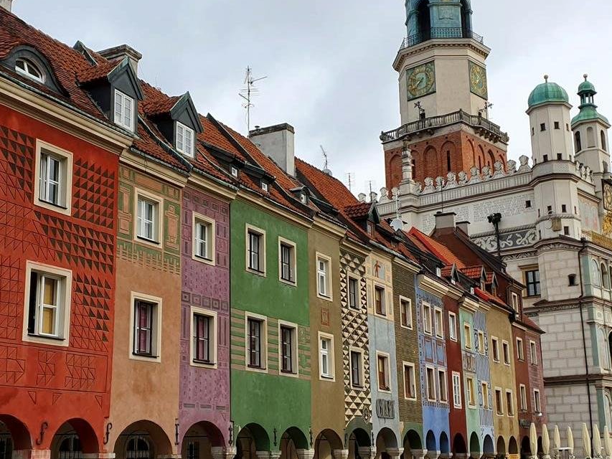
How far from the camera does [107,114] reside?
22.8 metres

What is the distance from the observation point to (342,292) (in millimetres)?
32957

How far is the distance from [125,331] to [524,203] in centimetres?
5610

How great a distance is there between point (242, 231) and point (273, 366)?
13.7ft

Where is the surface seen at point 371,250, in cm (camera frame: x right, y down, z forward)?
(247, 81, 3554)

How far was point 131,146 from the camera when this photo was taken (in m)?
22.3

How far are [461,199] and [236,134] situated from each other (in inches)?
1715

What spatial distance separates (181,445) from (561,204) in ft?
172

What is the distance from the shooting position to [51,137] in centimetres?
2021

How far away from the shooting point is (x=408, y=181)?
78.8 m

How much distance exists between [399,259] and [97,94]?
18.0 meters

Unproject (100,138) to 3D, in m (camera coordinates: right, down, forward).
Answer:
(-4.85, -2.16, 21.50)

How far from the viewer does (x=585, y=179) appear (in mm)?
75291

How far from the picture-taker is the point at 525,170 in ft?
242

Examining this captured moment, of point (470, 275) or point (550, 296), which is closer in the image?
point (470, 275)

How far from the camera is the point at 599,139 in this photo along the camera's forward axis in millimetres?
81901

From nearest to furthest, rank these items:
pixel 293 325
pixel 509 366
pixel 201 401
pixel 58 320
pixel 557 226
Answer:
1. pixel 58 320
2. pixel 201 401
3. pixel 293 325
4. pixel 509 366
5. pixel 557 226

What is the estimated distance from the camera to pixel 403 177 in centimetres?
7935

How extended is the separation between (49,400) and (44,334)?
138cm

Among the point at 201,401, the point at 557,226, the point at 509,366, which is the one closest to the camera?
the point at 201,401

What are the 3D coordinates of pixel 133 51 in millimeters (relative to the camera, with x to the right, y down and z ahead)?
(-5676, -5861, 30182)

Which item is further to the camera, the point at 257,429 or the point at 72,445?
the point at 257,429

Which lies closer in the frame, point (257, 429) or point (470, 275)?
point (257, 429)
